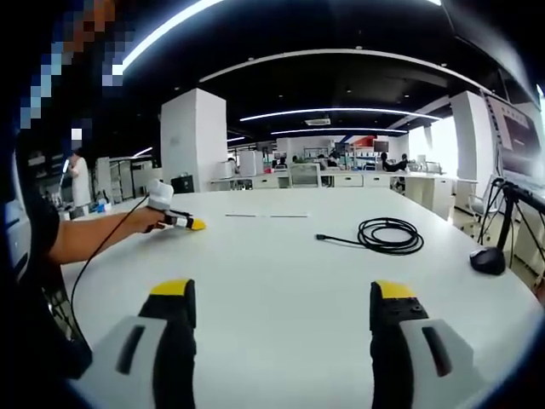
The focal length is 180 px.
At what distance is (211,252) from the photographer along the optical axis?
0.349 metres

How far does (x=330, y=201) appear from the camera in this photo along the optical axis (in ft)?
2.426

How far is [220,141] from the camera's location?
3442 mm

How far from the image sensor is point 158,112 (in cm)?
288.3

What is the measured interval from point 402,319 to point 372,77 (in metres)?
4.102

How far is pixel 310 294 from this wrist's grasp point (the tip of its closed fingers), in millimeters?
108

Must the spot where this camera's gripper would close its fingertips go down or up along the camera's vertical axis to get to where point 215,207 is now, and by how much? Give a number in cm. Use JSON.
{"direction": "up", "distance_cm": 4.5}

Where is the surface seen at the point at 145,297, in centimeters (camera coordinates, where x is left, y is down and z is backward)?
(20.6, 14.0, -18.6)

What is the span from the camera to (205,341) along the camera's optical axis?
5.34 inches

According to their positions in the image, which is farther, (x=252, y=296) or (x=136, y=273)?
(x=136, y=273)

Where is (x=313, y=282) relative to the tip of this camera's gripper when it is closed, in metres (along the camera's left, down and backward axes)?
(-0.035, 0.055, -0.111)

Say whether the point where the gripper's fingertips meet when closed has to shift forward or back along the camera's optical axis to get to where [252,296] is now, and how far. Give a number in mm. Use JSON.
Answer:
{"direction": "forward", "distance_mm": 89}

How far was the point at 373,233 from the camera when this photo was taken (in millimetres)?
375

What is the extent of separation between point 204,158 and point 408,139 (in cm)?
705.2

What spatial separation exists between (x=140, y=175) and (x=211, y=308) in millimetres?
7659

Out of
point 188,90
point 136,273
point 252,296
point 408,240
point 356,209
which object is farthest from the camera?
point 188,90

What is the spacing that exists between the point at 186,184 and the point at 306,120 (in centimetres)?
433.4

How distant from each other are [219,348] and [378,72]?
405.3 cm

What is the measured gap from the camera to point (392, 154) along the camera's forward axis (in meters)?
5.702

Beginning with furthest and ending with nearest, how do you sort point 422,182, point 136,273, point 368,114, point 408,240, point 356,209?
1. point 368,114
2. point 422,182
3. point 356,209
4. point 408,240
5. point 136,273

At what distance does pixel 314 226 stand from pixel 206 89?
365.9cm

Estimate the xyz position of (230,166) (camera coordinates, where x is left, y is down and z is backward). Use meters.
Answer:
(0.840, -0.639, -2.846)

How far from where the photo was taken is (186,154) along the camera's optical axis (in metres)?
2.828

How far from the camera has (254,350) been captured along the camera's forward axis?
13.0cm

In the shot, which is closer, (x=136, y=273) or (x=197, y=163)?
(x=136, y=273)

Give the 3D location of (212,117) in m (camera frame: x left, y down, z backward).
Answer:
(1.367, -1.750, -3.085)

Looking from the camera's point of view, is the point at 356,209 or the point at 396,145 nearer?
the point at 356,209
